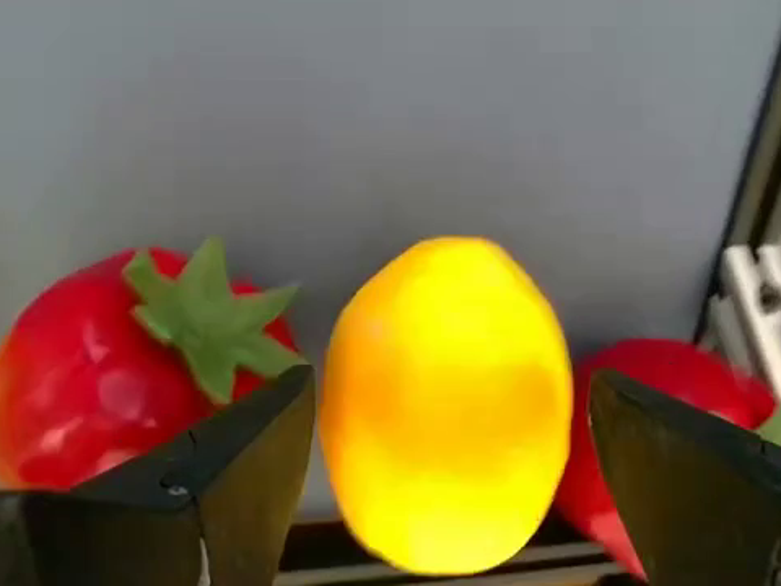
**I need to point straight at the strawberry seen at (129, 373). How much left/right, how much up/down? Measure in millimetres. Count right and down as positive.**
-60, -7

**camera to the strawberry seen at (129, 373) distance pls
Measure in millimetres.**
102

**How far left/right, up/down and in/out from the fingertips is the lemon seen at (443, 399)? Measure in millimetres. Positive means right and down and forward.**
1, 0, -3

